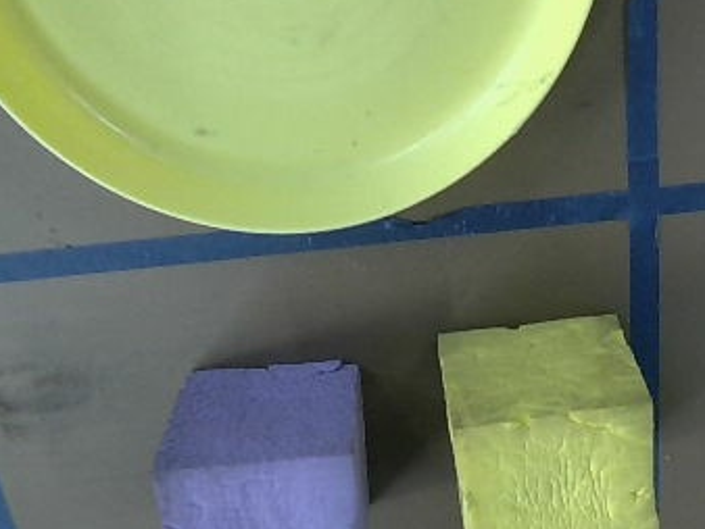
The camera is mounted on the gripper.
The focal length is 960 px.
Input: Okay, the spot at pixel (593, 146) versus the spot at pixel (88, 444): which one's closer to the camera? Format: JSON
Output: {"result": "spot at pixel (593, 146)"}
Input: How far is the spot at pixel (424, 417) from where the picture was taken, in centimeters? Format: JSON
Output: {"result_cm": 34.1}
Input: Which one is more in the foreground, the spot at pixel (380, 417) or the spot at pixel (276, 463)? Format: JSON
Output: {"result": "spot at pixel (276, 463)"}
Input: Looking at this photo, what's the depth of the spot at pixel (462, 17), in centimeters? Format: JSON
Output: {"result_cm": 28.3}
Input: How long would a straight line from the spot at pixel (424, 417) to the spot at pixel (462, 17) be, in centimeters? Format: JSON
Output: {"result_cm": 14.0}
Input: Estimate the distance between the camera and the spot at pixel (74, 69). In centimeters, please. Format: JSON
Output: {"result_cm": 29.7}
